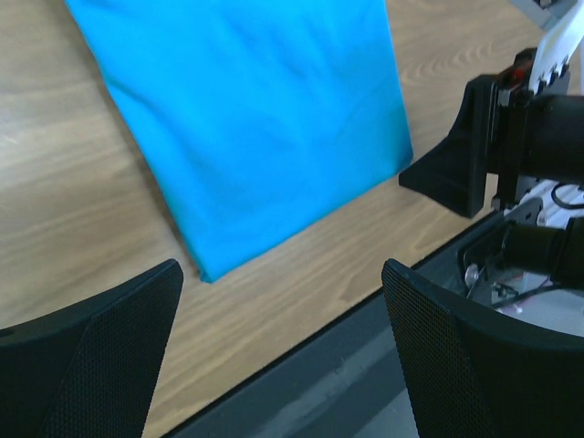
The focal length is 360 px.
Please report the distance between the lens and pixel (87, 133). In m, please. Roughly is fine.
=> 0.21 metres
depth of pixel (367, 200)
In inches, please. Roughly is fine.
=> 13 inches
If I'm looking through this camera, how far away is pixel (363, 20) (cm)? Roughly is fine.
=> 28 centimetres
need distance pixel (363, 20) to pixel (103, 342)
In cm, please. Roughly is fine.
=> 29 centimetres
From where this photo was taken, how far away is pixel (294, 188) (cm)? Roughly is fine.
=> 27 centimetres
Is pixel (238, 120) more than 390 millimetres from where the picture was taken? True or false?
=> false
